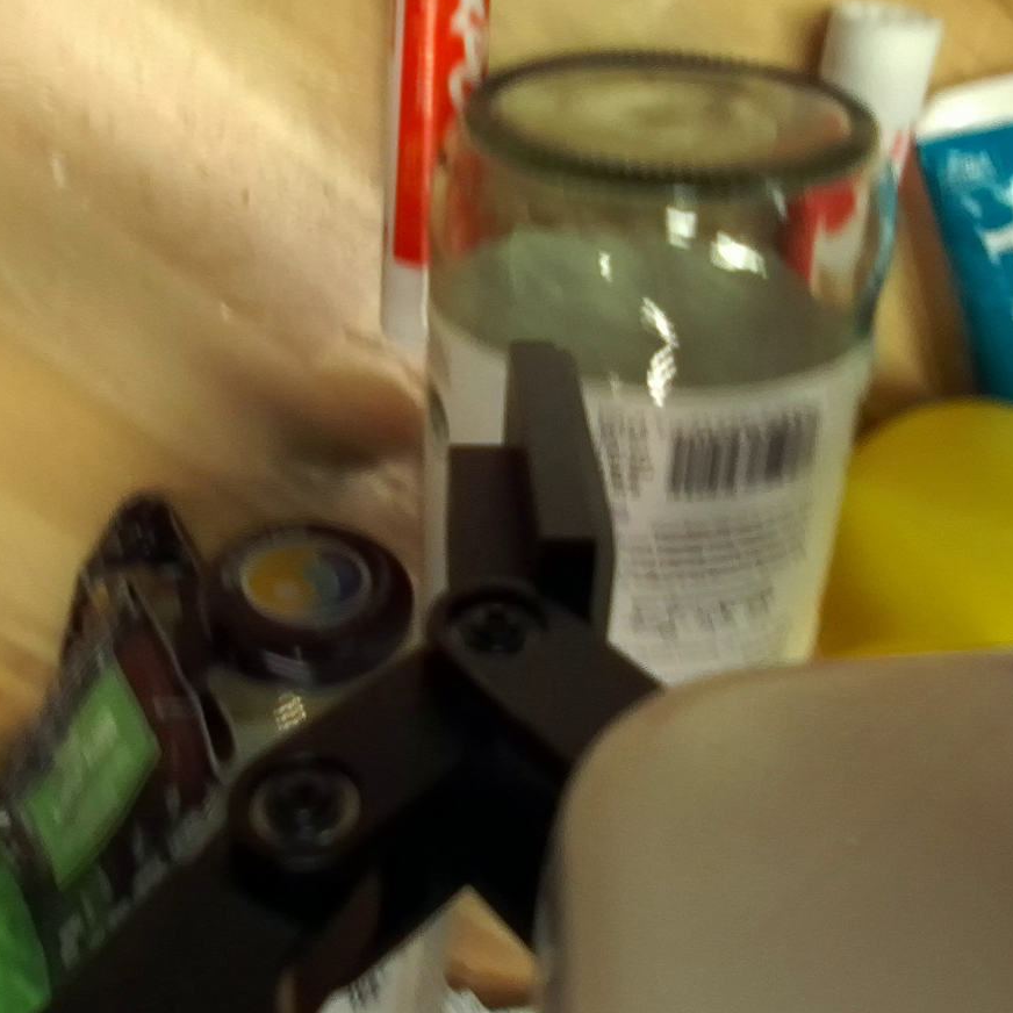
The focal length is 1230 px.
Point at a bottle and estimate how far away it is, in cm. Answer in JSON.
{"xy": [651, 235], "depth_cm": 16.9}
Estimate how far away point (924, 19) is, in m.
0.210
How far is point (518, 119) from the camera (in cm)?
18.6
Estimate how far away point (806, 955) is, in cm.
6.3
